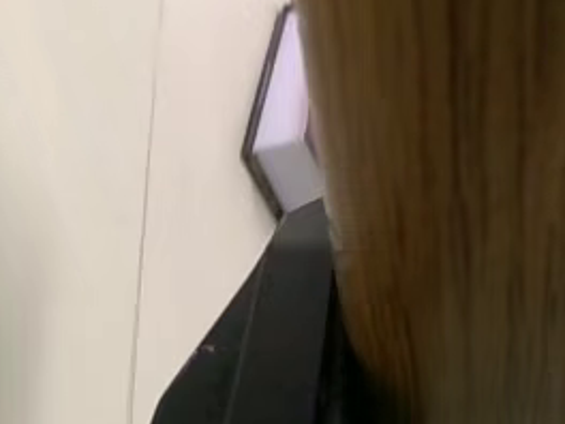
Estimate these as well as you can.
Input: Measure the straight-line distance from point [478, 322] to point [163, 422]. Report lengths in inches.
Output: 1.0 inches
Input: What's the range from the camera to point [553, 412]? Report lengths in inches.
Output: 2.4 inches
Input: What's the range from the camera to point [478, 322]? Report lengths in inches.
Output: 2.3 inches
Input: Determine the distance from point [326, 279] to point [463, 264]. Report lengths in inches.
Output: 0.8 inches
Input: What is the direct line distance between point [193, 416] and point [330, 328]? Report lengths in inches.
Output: 0.5 inches
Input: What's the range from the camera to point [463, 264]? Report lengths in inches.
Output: 2.2 inches
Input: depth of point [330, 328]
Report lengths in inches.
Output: 2.8 inches
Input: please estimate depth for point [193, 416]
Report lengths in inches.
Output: 2.6 inches
